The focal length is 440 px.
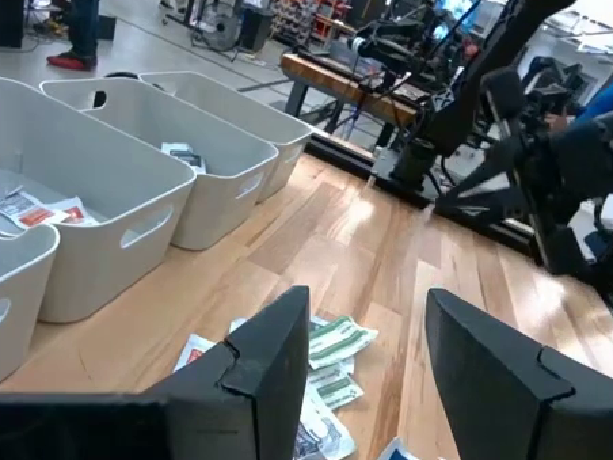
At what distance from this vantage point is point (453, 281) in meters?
0.55

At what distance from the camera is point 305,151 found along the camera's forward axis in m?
0.78

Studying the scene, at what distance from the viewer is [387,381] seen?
1.141ft

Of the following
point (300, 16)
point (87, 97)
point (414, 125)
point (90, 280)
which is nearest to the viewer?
point (90, 280)

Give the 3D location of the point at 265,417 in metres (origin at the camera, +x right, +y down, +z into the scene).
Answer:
(-0.006, 0.028, 0.065)

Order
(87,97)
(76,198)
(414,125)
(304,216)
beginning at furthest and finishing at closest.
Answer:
(414,125) → (304,216) → (87,97) → (76,198)

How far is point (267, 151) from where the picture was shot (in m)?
0.47

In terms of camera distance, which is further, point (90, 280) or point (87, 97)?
point (87, 97)

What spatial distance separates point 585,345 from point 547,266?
0.23 metres

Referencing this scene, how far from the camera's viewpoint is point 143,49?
3737mm

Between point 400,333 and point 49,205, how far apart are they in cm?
33.0

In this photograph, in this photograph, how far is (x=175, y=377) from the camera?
0.06m

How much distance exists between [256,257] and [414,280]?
0.19 metres

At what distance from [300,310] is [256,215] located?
16.95 inches

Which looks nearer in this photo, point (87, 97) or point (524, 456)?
point (524, 456)

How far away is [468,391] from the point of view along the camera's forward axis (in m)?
0.08

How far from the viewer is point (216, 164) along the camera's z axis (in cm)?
50.1

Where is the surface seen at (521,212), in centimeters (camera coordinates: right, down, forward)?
(19.3, -1.6, 38.3)

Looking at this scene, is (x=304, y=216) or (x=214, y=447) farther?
(x=304, y=216)

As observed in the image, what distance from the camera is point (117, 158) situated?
37.9 centimetres

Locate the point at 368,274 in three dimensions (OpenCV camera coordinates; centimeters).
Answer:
(6.9, 5.0, 48.6)

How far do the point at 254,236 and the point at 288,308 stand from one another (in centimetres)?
38.3

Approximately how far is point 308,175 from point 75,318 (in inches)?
17.36
